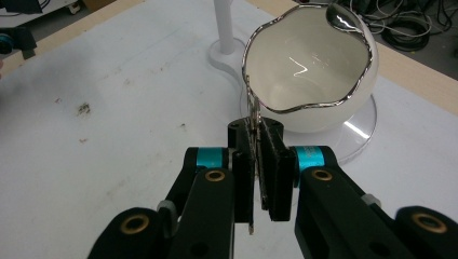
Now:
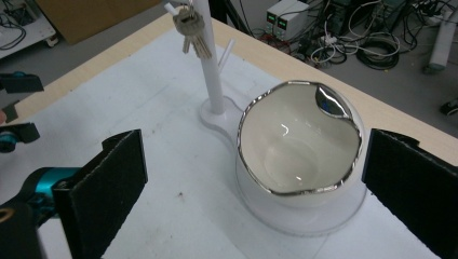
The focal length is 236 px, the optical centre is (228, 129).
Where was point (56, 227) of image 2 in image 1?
[64, 147]
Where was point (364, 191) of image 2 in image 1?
[371, 130]
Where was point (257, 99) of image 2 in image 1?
[265, 25]
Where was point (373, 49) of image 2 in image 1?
[401, 29]
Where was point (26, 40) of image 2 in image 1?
[50, 6]
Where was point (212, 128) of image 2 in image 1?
[219, 68]
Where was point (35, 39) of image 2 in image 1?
[58, 5]
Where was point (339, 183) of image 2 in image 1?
[345, 98]
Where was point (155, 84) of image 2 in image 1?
[166, 27]
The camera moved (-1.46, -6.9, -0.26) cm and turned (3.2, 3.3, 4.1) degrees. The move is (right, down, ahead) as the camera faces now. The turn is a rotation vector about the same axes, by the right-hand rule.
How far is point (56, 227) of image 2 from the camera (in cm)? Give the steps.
In image 1: (64, 147)
Lens distortion: small
Corrected for the turn = (64, 147) rotated by (-3.2, -3.3, -4.1) degrees = (44, 174)
Disparity in y = 174 - 227 = -53 px
Pixels from centre = 174 - 129 = 45 px
Depth = (focal length * move down - pixels from centre * move ahead) / disparity = (236 * (-6.9) - 45 * (-0.26)) / (-53) = (-1628.4 - (-11.7)) / (-53) = -1616.7 / (-53) = 30.5 cm
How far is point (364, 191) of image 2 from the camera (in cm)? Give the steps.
In image 1: (371, 130)
Lens distortion: small
Corrected for the turn = (371, 130) rotated by (-3.2, -3.3, -4.1) degrees = (353, 134)
Disparity in y = 134 - 191 = -57 px
Pixels from centre = 134 - 129 = 5 px
Depth = (focal length * move down - pixels from centre * move ahead) / disparity = (236 * (-6.9) - 5 * (-0.26)) / (-57) = (-1628.4 - (-1.3)) / (-57) = -1627.1 / (-57) = 28.5 cm
